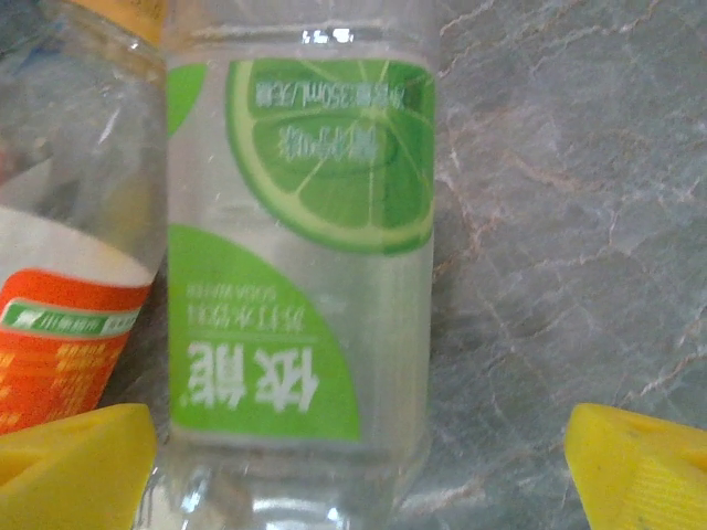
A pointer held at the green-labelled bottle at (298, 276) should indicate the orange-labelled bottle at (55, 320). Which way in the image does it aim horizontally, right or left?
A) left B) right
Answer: A
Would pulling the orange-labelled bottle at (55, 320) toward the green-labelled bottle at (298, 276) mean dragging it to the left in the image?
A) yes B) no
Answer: B
